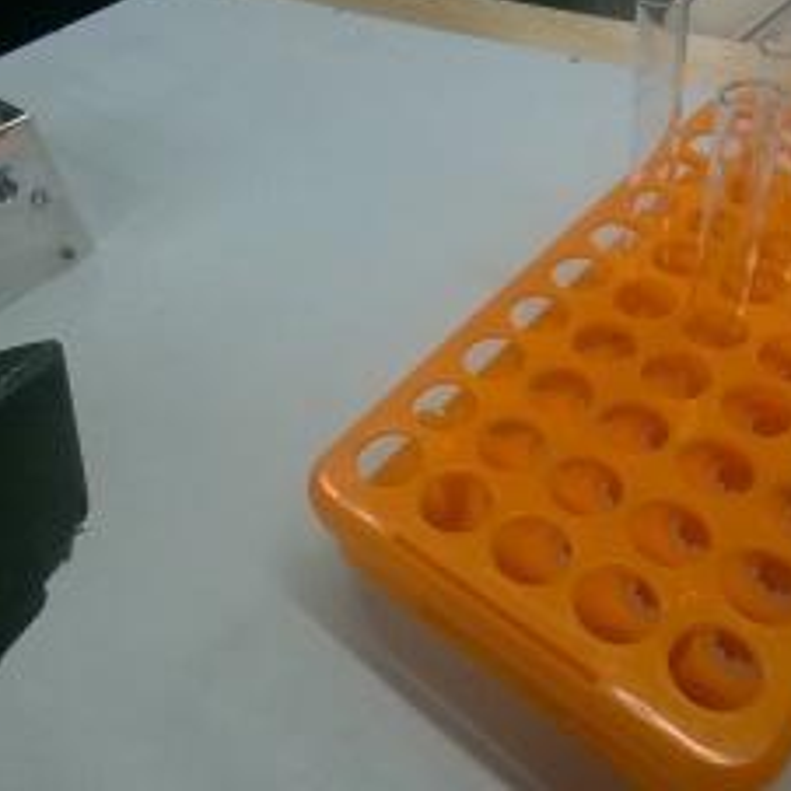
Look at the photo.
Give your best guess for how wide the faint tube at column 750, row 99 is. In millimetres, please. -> It measures about 15 millimetres.
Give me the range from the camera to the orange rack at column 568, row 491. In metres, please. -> Maybe 0.190 metres.
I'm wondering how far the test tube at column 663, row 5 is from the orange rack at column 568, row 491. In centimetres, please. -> They're about 14.3 centimetres apart.
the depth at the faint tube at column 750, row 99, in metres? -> 0.174 metres or so.
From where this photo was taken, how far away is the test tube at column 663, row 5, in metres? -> Roughly 0.218 metres from the viewpoint.
